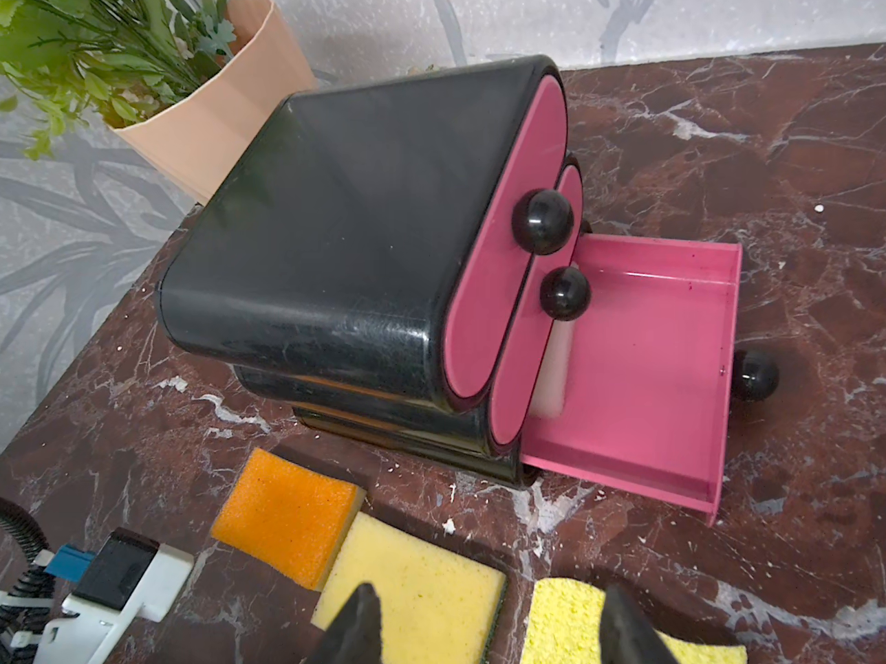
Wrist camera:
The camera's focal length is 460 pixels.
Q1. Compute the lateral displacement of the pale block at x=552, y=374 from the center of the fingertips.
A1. Lining my fingers up with the pale block at x=552, y=374 takes a sideways move of 44 millimetres to the right.

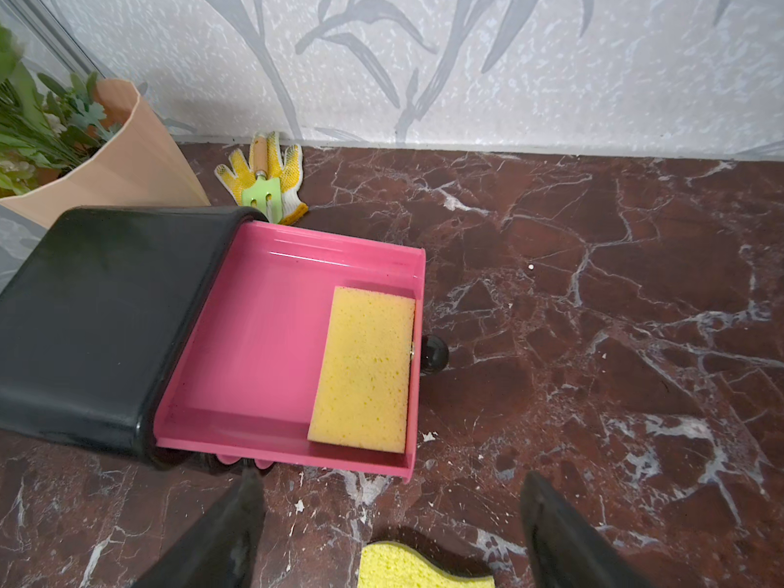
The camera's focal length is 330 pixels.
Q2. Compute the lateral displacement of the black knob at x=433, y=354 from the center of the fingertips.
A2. Lining my fingers up with the black knob at x=433, y=354 takes a sideways move of 35 millimetres to the right.

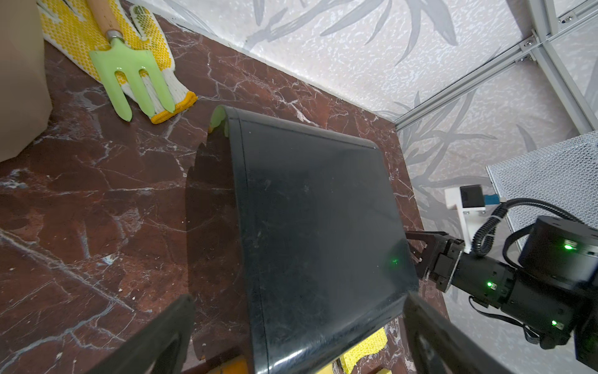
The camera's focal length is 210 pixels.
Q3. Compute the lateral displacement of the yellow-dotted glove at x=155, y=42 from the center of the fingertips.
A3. Lining my fingers up with the yellow-dotted glove at x=155, y=42 takes a sideways move of 213 millimetres to the left.

